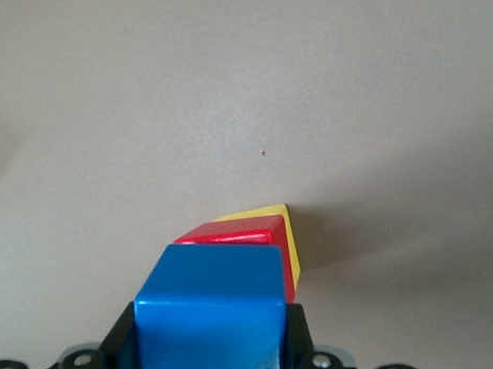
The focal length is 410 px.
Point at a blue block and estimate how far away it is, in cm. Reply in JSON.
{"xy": [210, 344], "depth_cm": 13.9}
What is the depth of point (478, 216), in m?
0.26
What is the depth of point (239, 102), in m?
0.28
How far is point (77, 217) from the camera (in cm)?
31.8
